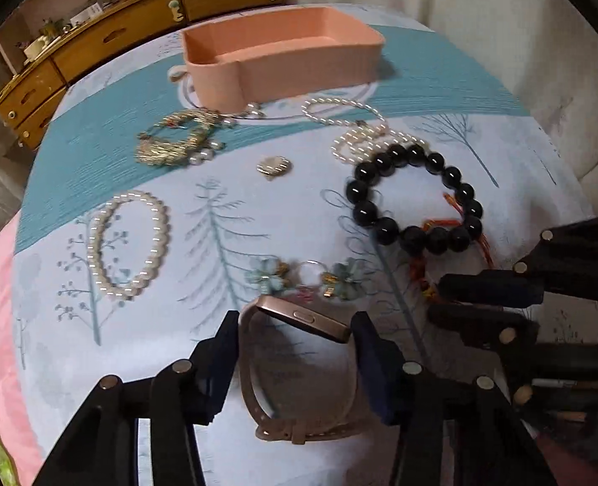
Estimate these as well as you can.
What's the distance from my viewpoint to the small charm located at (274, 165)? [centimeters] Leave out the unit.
16.3
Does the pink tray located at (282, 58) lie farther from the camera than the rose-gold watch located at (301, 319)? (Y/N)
Y.
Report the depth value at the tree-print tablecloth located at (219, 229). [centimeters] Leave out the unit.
14.9
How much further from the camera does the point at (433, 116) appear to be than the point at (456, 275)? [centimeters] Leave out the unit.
7.4
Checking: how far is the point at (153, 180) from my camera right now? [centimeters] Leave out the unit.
16.5
